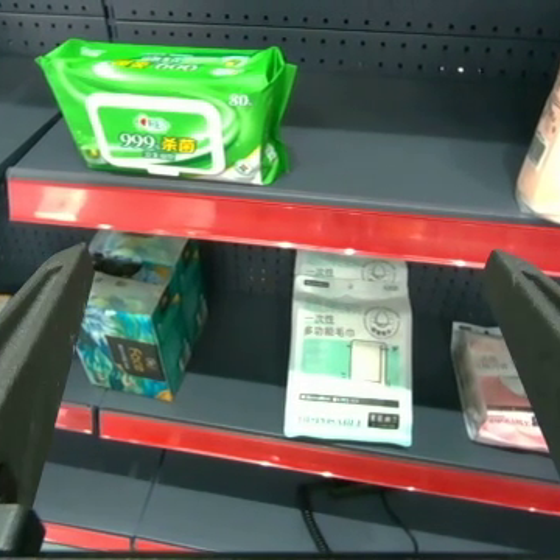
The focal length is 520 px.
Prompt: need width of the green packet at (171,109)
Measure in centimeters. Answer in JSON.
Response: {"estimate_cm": 10.2}

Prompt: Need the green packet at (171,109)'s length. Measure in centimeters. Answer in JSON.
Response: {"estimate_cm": 17.9}

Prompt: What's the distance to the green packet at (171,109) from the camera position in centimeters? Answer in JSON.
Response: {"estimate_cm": 39.2}

